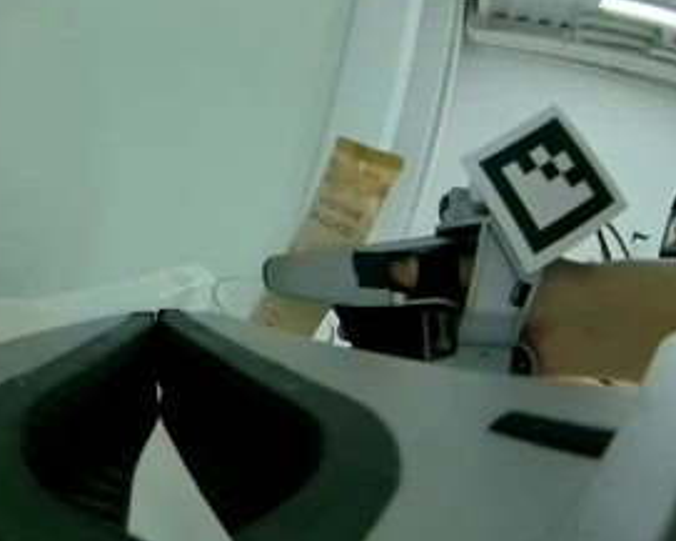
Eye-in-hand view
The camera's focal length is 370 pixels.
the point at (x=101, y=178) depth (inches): 15
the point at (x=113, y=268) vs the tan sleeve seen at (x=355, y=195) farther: point at (x=113, y=268)
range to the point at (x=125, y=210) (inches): 17
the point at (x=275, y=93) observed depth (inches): 28
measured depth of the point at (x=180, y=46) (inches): 16
